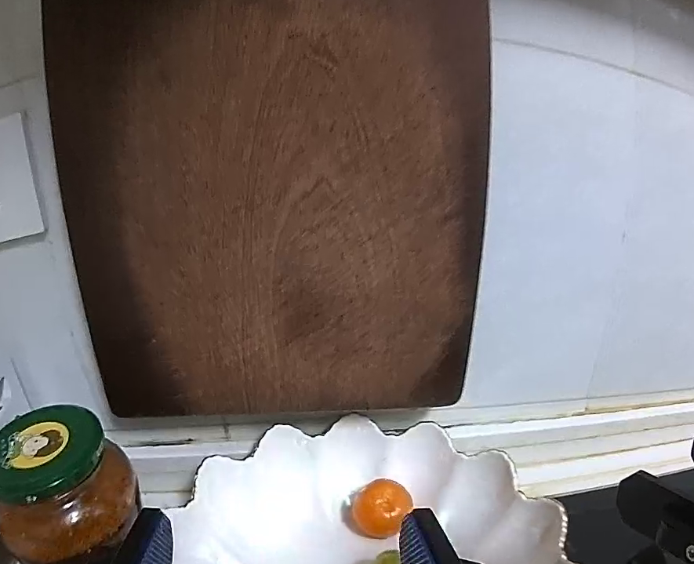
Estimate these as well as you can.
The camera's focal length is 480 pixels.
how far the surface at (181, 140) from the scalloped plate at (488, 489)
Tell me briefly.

Around 319 mm.

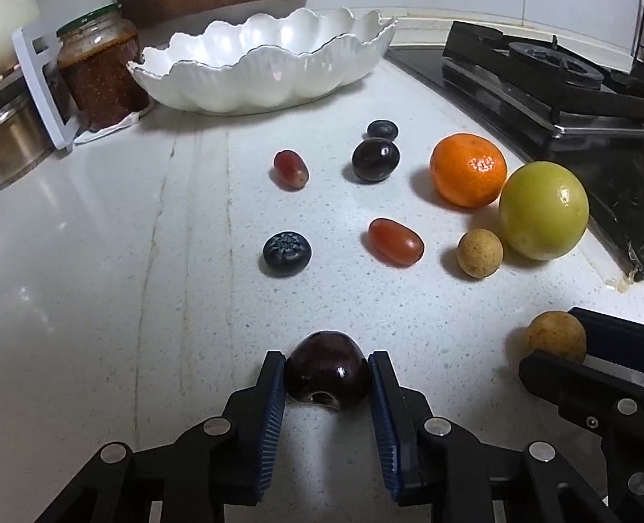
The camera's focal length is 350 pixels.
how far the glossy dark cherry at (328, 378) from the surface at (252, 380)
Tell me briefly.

Around 39 mm.

